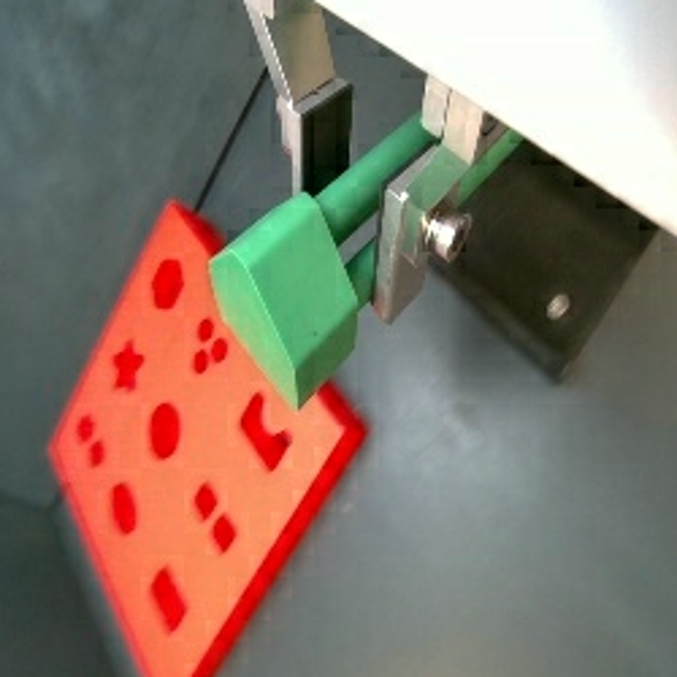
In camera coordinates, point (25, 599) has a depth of 40.6 centimeters.
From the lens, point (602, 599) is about 25.8 centimeters away.
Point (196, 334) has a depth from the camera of 34.9 centimeters.
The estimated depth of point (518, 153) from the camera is 29.7 centimeters.
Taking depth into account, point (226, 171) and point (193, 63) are 7.6 centimeters apart.
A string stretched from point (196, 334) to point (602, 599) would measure 31.7 centimeters.
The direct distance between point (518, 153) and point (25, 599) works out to 53.4 centimeters.
